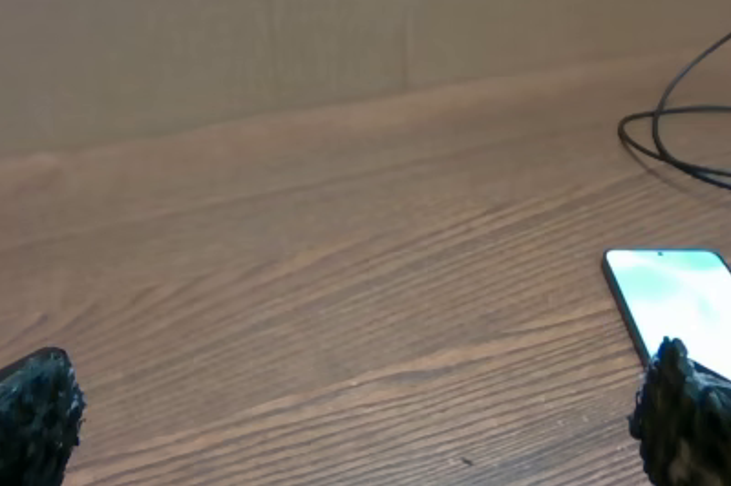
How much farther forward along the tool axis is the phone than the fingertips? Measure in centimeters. Approximately 21.0 cm.
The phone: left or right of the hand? Right.
